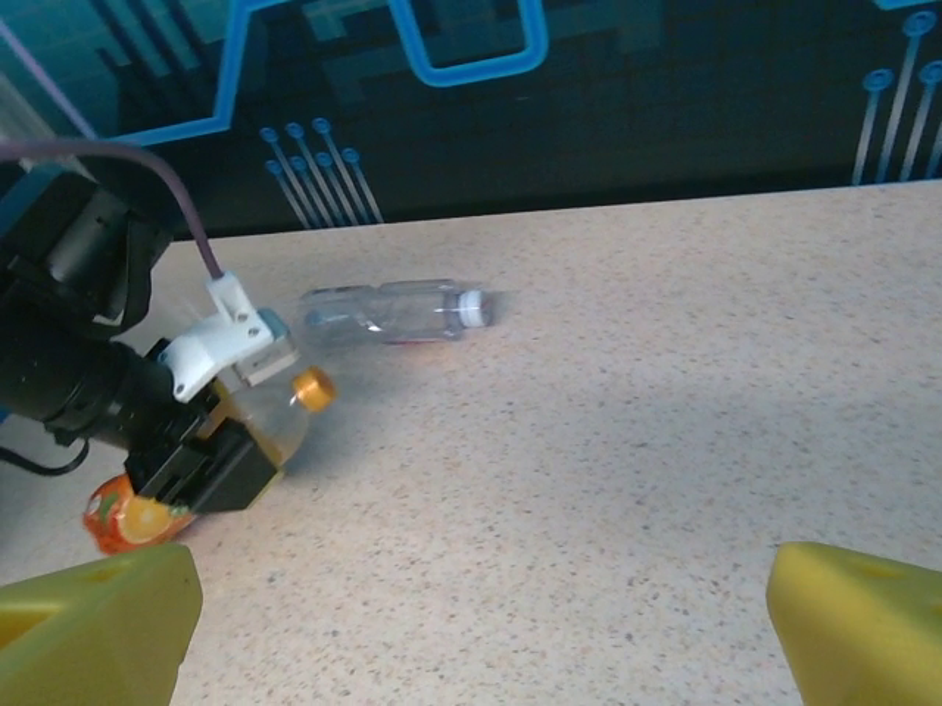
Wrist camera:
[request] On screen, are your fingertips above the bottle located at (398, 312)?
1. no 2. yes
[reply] 1. no
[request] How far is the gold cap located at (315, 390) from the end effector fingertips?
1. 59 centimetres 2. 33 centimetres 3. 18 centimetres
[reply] 2. 33 centimetres
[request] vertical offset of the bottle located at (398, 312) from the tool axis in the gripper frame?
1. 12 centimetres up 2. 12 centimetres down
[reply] 2. 12 centimetres down
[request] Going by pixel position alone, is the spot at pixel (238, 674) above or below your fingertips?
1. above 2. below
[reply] 2. below
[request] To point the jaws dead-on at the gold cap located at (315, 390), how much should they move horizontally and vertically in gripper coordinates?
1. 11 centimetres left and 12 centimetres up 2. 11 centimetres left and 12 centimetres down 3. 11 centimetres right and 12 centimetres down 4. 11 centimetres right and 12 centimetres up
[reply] 2. 11 centimetres left and 12 centimetres down
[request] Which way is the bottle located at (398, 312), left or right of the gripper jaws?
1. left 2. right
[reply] 1. left
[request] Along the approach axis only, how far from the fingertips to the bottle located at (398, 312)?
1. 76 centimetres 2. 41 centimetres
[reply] 2. 41 centimetres
